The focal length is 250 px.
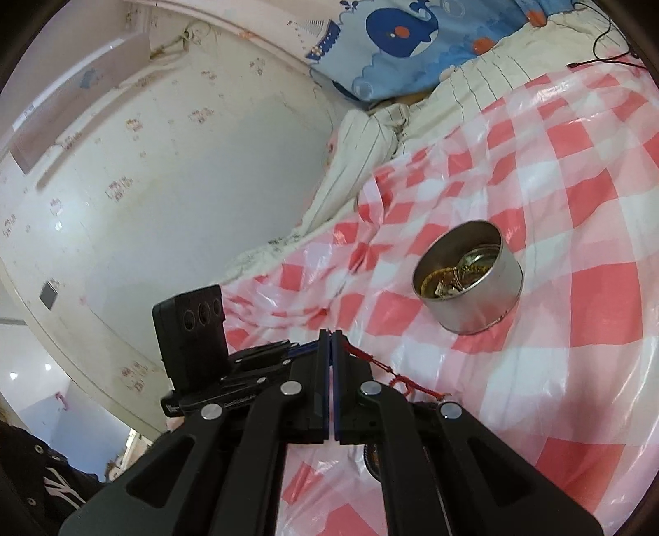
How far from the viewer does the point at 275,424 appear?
0.062 m

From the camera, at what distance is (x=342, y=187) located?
70.4 centimetres

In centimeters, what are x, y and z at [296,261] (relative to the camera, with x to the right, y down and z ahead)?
(-7.6, -3.6, 56.1)

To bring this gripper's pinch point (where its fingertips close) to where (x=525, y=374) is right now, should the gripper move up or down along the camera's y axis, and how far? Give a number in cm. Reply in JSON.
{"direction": "down", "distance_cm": 2.6}

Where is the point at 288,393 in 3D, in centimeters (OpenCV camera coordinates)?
(-1.4, 3.8, 7.7)

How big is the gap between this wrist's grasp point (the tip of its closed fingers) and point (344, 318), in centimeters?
22.1

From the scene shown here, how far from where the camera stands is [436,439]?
0.201 feet

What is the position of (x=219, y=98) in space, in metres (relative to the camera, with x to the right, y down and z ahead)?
(-0.571, -0.916, 0.970)

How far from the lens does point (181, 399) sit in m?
0.159

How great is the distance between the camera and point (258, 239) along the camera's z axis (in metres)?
0.982

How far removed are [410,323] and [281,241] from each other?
605 millimetres

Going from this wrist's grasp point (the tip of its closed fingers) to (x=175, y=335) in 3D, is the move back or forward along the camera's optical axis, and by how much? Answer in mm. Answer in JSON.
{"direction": "forward", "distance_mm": 35}

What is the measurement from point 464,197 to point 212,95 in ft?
4.320

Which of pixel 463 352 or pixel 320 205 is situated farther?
pixel 320 205

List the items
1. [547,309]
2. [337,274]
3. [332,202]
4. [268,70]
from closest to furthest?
1. [547,309]
2. [337,274]
3. [332,202]
4. [268,70]

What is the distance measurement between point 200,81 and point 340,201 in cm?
113.0

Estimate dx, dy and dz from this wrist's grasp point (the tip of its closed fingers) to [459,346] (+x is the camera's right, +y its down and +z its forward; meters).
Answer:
(0.109, 0.024, 0.064)

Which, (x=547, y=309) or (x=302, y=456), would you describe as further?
(x=302, y=456)

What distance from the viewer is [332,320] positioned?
389 mm

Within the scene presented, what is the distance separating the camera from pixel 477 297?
0.545 feet

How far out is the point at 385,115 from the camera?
0.763 metres

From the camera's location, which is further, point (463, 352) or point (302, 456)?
point (302, 456)

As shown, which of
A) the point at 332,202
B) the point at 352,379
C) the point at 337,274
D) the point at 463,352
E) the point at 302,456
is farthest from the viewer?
the point at 332,202

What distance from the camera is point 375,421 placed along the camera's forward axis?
0.229ft

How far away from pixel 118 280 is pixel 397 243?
94.6 centimetres

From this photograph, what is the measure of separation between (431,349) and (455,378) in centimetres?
4.1

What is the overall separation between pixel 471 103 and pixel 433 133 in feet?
0.486
